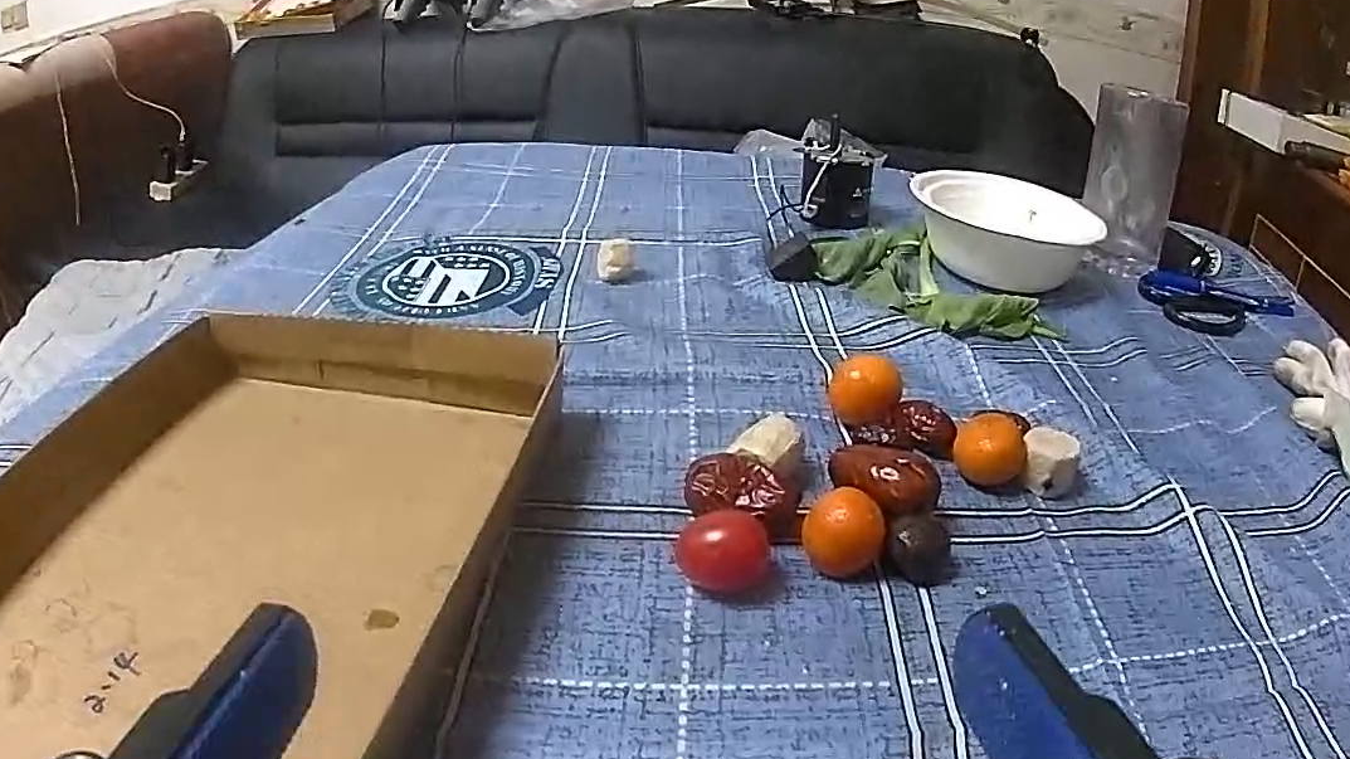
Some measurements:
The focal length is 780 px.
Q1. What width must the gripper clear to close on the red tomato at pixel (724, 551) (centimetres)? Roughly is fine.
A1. My estimate is 3 centimetres.

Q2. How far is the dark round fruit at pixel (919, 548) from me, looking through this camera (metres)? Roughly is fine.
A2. It's 0.26 metres away.

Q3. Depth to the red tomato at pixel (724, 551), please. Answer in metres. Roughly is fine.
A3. I'd estimate 0.25 metres.

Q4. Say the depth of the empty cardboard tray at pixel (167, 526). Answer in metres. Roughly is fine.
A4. Estimated at 0.27 metres.

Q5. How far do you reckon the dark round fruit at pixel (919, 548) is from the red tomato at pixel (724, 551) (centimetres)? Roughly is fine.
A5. It comes to 7 centimetres.

